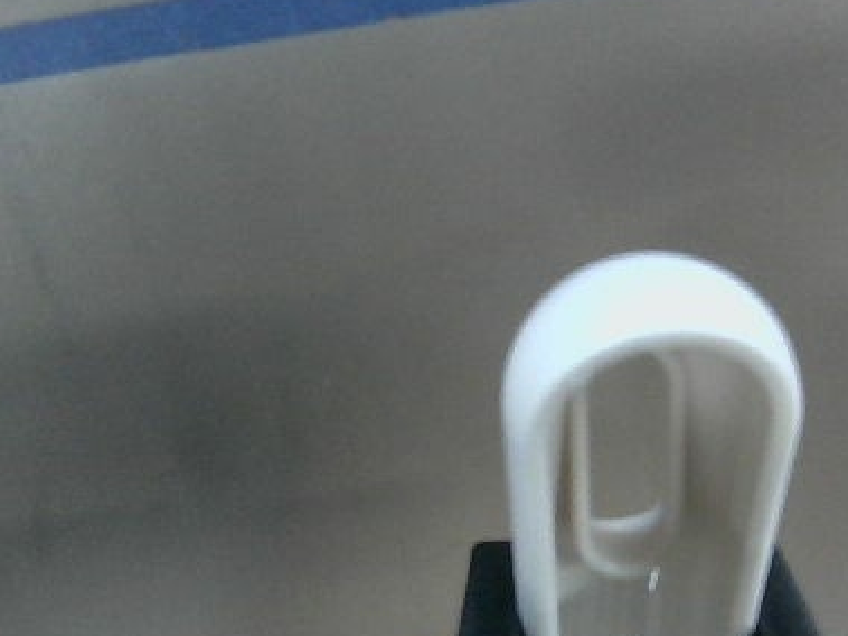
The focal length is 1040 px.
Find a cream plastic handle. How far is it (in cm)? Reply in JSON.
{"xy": [638, 601], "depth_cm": 15.5}
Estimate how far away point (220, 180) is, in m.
0.20
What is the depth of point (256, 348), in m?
0.21
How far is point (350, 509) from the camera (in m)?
0.23
